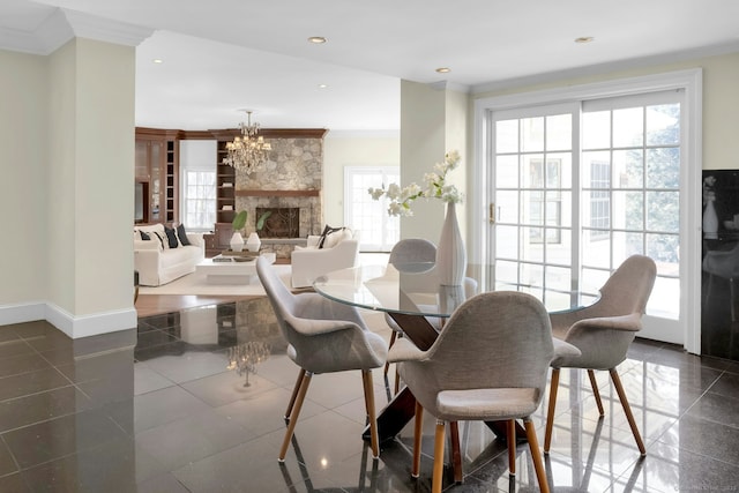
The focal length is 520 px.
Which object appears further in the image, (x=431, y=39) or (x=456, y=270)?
(x=431, y=39)

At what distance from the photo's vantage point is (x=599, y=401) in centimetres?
279

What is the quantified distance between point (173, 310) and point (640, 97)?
4846 millimetres

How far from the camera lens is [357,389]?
3.17 meters

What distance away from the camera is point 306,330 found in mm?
2184

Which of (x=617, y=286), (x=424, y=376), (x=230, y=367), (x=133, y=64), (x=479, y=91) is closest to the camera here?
(x=424, y=376)

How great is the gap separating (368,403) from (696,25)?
3.37 metres

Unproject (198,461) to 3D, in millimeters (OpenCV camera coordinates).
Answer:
(-747, 935, 2268)

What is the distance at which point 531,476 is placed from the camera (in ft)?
7.16

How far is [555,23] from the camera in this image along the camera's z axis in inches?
141

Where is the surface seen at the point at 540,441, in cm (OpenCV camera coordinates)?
(82, 94, 250)

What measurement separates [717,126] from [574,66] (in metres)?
1.29

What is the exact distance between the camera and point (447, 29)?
375 centimetres

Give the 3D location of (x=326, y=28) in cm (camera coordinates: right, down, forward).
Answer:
(-31, -157, 375)

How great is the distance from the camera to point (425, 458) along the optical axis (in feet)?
7.60

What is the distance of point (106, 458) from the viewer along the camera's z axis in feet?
7.48

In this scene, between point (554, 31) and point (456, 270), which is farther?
point (554, 31)

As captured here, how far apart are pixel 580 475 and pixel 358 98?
6.43m

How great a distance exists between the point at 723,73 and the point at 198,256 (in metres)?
7.25

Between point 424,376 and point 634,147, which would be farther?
point 634,147

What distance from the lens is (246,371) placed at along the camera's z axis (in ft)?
11.5

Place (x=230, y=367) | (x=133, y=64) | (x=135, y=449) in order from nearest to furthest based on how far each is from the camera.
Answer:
1. (x=135, y=449)
2. (x=230, y=367)
3. (x=133, y=64)

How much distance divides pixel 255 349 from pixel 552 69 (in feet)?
11.9
